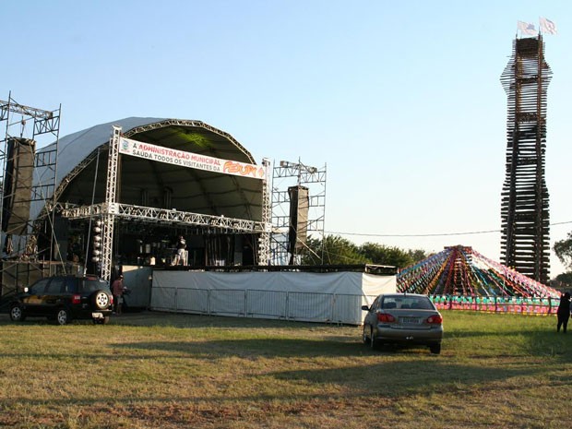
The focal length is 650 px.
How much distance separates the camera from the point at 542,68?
41.4 meters

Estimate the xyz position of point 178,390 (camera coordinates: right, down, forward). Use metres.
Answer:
(-1.44, 2.36, 8.68)

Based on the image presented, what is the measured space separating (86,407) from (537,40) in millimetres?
41623

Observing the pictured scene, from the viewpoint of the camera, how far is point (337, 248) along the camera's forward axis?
230 ft

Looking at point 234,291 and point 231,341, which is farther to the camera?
point 234,291

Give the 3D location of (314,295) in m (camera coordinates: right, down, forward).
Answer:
(0.98, 2.83, 22.53)

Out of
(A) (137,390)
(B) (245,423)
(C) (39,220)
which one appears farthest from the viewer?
(C) (39,220)

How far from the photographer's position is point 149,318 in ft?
76.7

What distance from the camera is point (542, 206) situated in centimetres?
4012

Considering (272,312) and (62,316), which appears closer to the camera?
(62,316)

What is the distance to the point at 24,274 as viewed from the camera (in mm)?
25328

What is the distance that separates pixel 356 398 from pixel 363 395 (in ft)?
0.83

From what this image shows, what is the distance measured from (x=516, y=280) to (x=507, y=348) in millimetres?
22071

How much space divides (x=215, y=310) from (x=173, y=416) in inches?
726

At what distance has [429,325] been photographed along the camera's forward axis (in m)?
13.5

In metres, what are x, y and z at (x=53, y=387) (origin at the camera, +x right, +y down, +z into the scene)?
(-3.12, 2.31, 8.66)

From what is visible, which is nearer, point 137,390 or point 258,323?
point 137,390

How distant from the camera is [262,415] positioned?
24.0 feet

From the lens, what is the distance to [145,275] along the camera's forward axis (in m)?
28.9

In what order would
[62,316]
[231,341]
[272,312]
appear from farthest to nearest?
[272,312] > [62,316] > [231,341]

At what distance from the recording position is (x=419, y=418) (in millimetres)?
7262

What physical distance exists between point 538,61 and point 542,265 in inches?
515

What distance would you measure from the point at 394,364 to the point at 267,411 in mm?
4884
